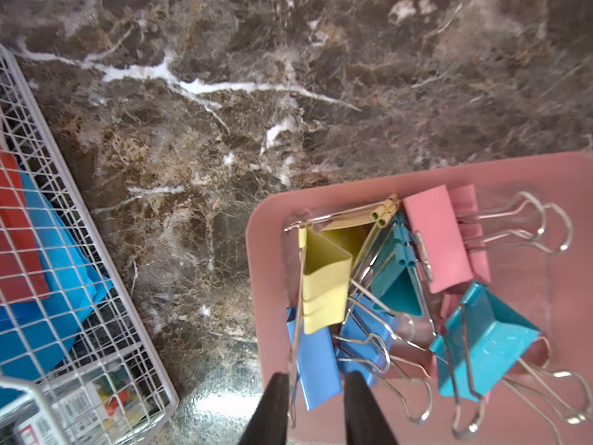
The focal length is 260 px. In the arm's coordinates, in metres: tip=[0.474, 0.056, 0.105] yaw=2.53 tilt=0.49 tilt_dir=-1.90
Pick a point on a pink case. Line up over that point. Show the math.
Pink case: at (592, 322)
Spot straight below the gripper: (329, 332)
Gap right in the picture ≈ 0.159 m
Gap up in the picture ≈ 0.004 m
Picture right, in the arm's axes = (cos(yaw), sin(yaw)) = (cos(2.53), sin(2.53)) = (-0.819, 0.574)
Picture up, in the arm's axes = (-sin(yaw), cos(yaw)) = (-0.574, -0.819)
Move = gap right × picture right + gap up × picture up = 0.159 × (-0.819, 0.574) + 0.004 × (-0.574, -0.819) = (-0.133, 0.088) m
New position = tip + move = (0.474, 0.056) + (-0.133, 0.088) = (0.341, 0.144) m
Distance to move = √((-0.133)² + 0.088²) = 0.159 m
Lined up before the move (within 0.02 m)? 0.159 ≥ 0.02, so no
